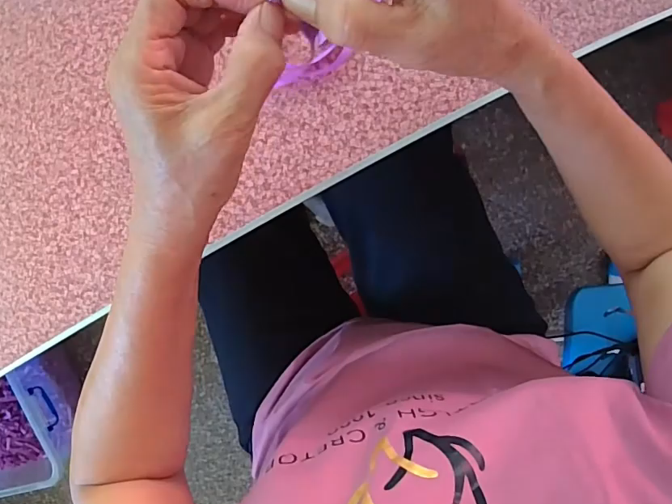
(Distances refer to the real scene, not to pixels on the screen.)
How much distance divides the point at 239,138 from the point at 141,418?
0.188 m

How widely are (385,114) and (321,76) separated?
0.052 m

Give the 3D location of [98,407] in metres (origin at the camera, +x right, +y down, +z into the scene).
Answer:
(-0.146, 0.097, 0.274)

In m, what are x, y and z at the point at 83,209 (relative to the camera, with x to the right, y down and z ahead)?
(-0.192, -0.036, 0.347)

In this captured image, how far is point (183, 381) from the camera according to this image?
29.7 cm

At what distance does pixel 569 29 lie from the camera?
1.094ft

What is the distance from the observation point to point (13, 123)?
13.30 inches

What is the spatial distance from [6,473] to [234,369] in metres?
0.962

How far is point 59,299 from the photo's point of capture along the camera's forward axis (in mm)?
353

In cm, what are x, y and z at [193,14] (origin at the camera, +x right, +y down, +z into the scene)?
(-6.0, -11.2, 20.6)

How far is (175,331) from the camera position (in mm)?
272

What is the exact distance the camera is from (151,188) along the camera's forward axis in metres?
0.212

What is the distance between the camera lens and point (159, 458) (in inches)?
11.54

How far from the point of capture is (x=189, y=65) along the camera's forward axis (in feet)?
0.727

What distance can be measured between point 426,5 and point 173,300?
19.4 centimetres

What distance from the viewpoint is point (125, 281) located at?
0.244 metres

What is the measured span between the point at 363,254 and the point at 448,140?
0.139 metres
